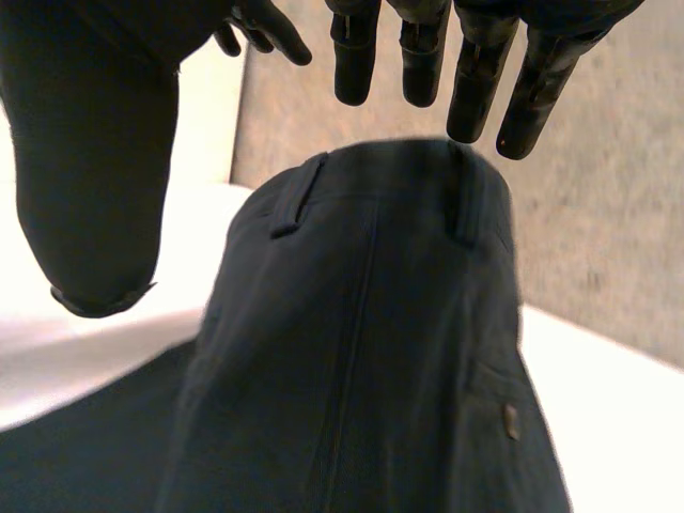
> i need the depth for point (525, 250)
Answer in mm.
646
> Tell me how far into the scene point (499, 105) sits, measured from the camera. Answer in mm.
644
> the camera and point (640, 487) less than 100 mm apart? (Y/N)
N.
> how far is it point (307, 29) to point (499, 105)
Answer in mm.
440
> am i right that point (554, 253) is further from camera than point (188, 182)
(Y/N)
N.
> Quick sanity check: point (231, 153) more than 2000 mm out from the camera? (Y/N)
N.
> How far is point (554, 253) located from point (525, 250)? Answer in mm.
41
